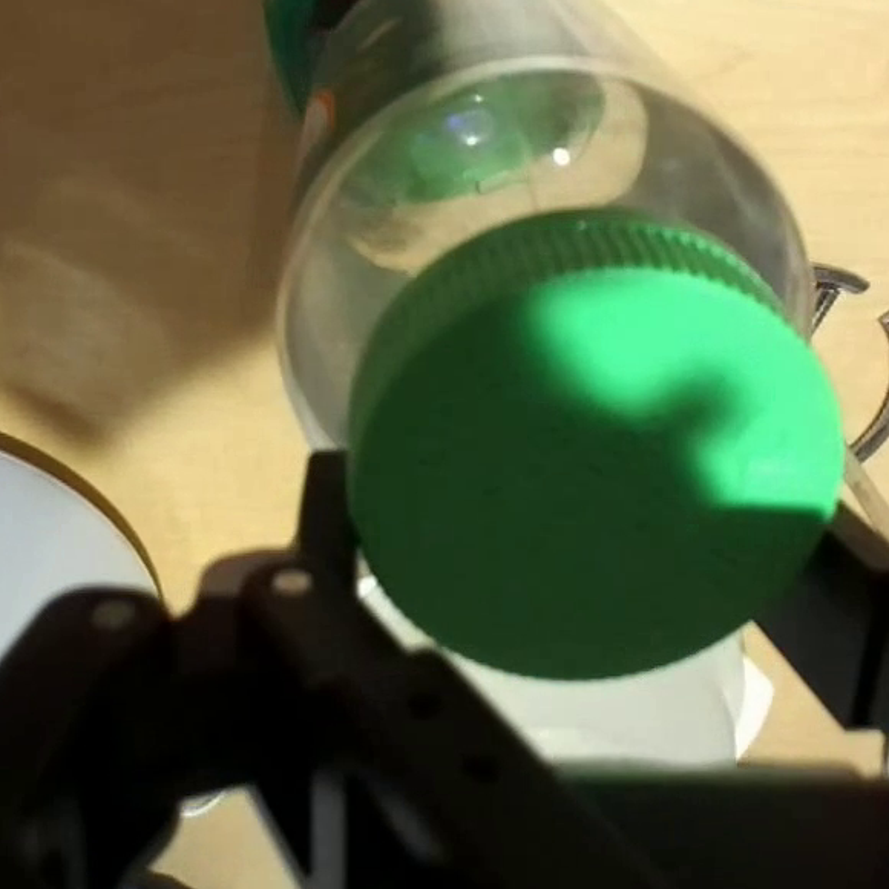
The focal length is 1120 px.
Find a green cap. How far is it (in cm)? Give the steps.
Location: (600, 417)
Endpoints: (383, 587), (778, 309)
Apparent size = √((778 - 383)² + (587 - 309)²) = 483 px
True size ≈ 5.6 cm
Depth = focal length × true size / apparent size = 1120 × 5.6 / 483 = 13.0 cm
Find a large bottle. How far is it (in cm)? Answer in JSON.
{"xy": [546, 310], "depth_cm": 12.2}
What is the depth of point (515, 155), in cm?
15.0
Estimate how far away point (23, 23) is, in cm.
47.3
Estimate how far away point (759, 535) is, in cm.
13.5
